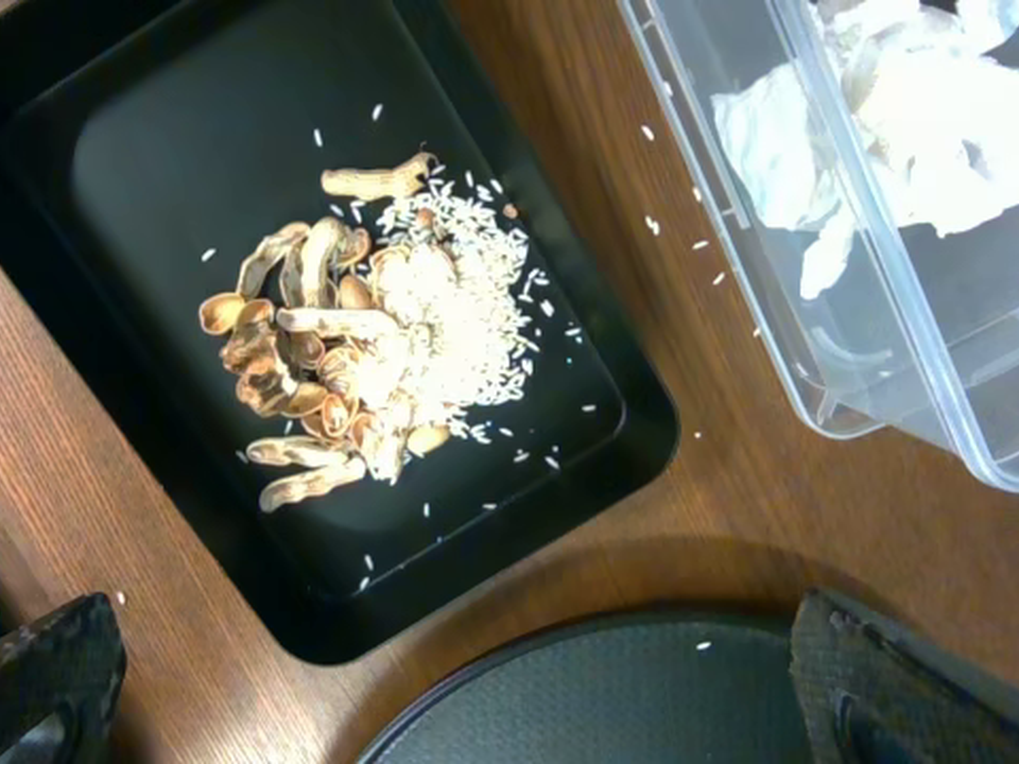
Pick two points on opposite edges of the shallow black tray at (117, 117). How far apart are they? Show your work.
True size ≈ 19.5 cm
Opposite edges: (93, 389), (516, 132)
Size in the image = √((516 - 93)² + (389 - 132)²) = 495 px
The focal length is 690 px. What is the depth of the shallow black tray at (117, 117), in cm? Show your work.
Depth = focal length × true size / size in the image = 690 × 19.5 / 495 = 27.2 cm
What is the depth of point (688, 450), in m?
0.321
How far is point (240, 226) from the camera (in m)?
0.294
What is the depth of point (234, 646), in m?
0.322
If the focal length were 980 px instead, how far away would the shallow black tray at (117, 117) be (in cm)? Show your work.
Depth = focal length × true size / size in the image = 980 × 19.5 / 495 = 38.6 cm
